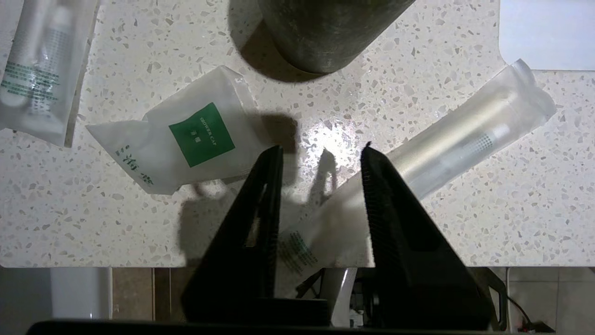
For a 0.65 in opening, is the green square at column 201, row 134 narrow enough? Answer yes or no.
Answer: No.
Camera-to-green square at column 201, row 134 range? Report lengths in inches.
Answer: Its depth is about 6.4 in.
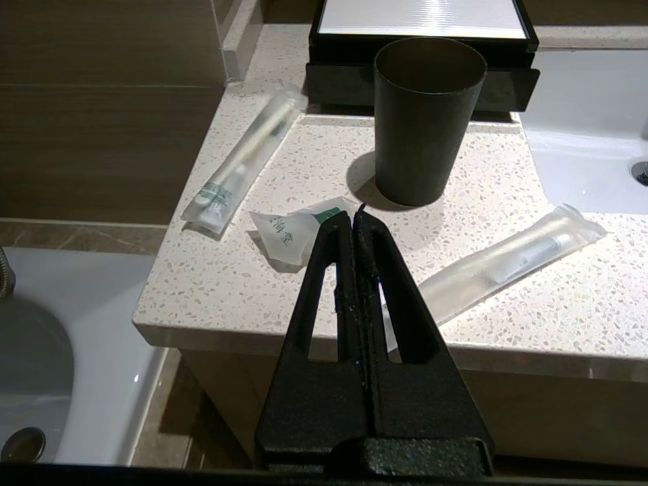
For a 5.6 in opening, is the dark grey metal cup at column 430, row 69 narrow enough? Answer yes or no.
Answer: Yes.
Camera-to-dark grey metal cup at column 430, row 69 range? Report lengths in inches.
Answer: Its depth is about 13.0 in.
